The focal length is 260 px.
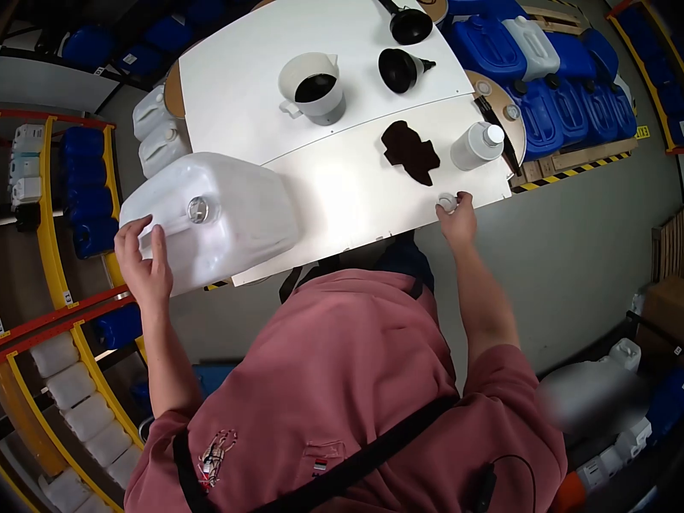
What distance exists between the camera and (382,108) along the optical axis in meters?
0.64

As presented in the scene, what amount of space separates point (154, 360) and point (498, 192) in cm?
86.5

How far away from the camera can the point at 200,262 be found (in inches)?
14.15

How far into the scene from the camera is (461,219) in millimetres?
524

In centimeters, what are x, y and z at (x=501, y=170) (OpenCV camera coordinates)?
(46.6, -24.5, 63.1)

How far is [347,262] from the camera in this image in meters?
1.39

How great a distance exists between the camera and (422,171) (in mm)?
653

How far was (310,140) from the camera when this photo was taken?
2.243 feet

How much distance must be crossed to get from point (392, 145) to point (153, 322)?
2.158 feet

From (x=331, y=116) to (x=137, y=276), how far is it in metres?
0.61

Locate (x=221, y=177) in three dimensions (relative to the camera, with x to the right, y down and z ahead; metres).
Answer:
(-0.191, -0.125, 0.372)

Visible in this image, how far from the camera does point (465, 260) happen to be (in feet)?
1.53

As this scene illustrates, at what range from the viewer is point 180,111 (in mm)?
734

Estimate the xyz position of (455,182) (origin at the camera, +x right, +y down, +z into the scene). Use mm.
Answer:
(310, -200, 651)

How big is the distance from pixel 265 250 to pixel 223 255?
130mm

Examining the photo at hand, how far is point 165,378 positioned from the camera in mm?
295
